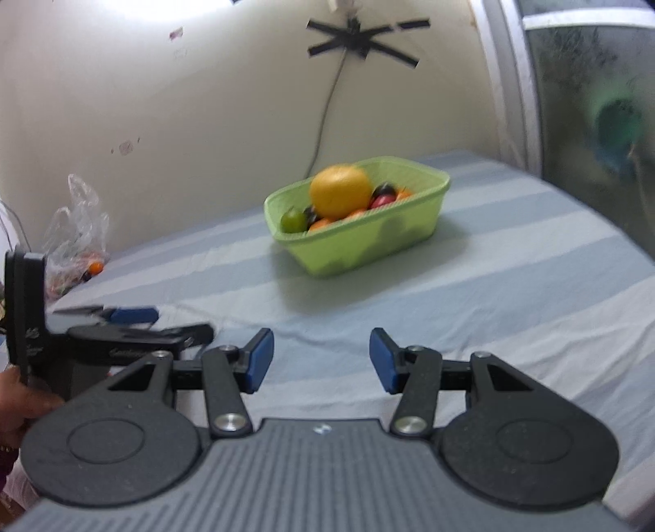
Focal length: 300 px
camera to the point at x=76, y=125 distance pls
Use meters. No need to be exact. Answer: about 0.48 m
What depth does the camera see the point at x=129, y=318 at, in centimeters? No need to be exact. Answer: about 27 cm
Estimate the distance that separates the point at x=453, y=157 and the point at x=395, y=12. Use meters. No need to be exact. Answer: about 0.30 m
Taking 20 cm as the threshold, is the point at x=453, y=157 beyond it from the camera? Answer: yes
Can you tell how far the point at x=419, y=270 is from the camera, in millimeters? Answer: about 246 mm
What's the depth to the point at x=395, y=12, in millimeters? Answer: about 398 mm
